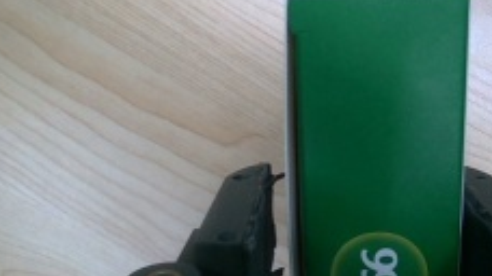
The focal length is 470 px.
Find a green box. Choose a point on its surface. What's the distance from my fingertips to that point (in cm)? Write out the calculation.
Where the fingertips would meet: pixel (355, 203), depth: about 11.2 cm
Green box: pixel (378, 42), depth: about 7.5 cm
Forward = object depth - fingertip depth = 7.5 - 11.2 = -3.7 cm
Right of the fingertips: about 0.1 cm
Down from the fingertips: about -2.8 cm
Total distance = sqrt(forward^2 + right^2 + down^2) = sqrt((-3.7)^2 + 0.1^2 + (-2.8)^2) = 4.6 cm
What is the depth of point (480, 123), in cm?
21.3
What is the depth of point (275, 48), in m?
0.21
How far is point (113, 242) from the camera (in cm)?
23.0
